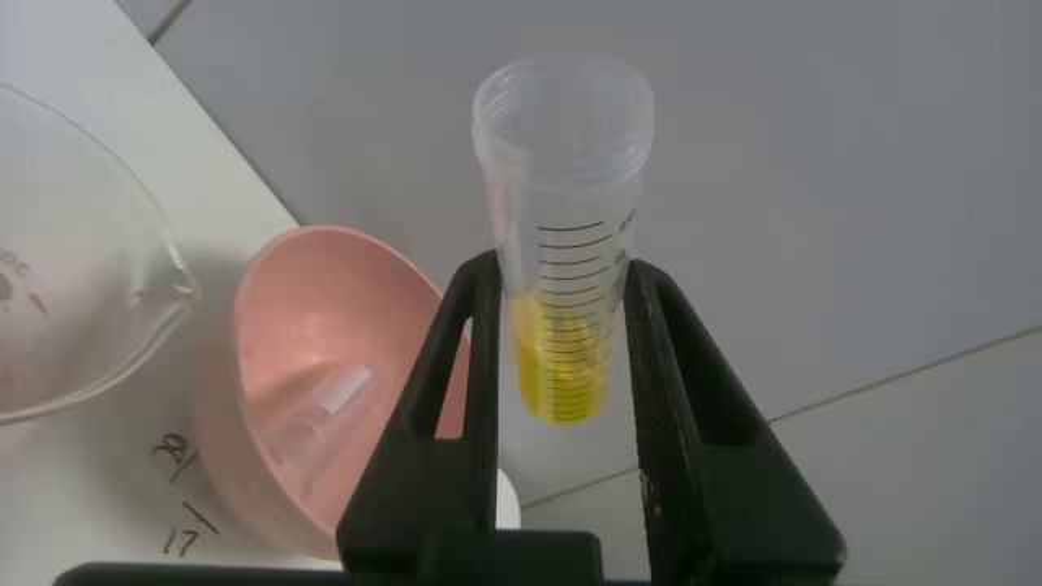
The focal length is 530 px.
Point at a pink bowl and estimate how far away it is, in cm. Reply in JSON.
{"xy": [337, 301], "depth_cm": 27.4}
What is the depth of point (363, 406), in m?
0.28
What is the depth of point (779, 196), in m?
0.28
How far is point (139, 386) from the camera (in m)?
0.21
